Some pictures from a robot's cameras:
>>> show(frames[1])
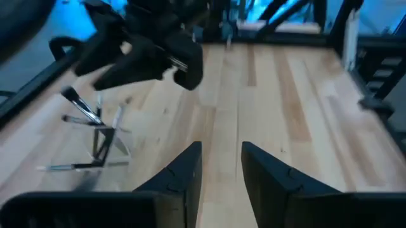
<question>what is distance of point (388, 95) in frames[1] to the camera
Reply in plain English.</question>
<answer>The z-distance from the camera to point (388, 95) in frames[1] is 68.1 cm.</answer>
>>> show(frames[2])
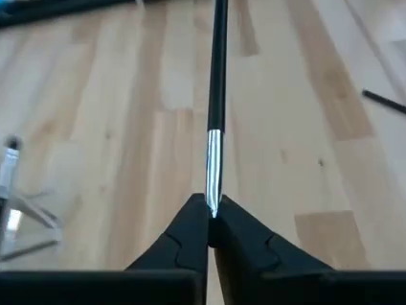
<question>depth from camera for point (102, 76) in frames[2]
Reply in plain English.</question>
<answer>Relative to the camera, point (102, 76) in frames[2] sits at a depth of 44.7 cm.</answer>
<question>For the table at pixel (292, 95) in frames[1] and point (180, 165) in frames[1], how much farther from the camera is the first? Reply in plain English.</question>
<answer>Along the viewing axis, the table at pixel (292, 95) in frames[1] lies beyond point (180, 165) in frames[1] by 38.7 cm.</answer>
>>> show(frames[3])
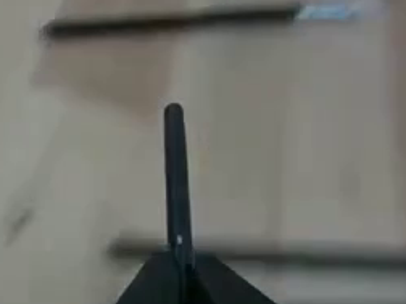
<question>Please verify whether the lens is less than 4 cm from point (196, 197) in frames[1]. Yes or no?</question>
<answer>No</answer>
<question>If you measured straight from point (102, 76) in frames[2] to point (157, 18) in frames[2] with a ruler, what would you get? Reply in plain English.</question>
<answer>Going straight from point (102, 76) in frames[2] to point (157, 18) in frames[2] covers 15.3 cm.</answer>
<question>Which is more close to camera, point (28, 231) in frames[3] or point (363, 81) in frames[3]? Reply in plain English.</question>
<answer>From the camera's viewpoint, the closer of point (28, 231) in frames[3] and point (363, 81) in frames[3] is point (28, 231) in frames[3].</answer>
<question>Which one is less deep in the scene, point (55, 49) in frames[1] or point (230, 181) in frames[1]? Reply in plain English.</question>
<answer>Between point (55, 49) in frames[1] and point (230, 181) in frames[1], the one closer to the camera is point (230, 181) in frames[1].</answer>
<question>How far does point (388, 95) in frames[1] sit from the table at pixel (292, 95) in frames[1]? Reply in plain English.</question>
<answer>A string stretched from the table at pixel (292, 95) in frames[1] to point (388, 95) in frames[1] would measure 47.0 cm.</answer>
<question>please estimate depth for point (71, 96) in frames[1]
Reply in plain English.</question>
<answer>Point (71, 96) in frames[1] has a depth from the camera of 29.9 cm.</answer>
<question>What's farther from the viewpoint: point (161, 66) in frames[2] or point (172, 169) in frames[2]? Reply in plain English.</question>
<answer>Between point (161, 66) in frames[2] and point (172, 169) in frames[2], the one lying at greater depth is point (161, 66) in frames[2].</answer>
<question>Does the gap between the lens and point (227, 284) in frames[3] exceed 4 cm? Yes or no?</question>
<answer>Yes</answer>
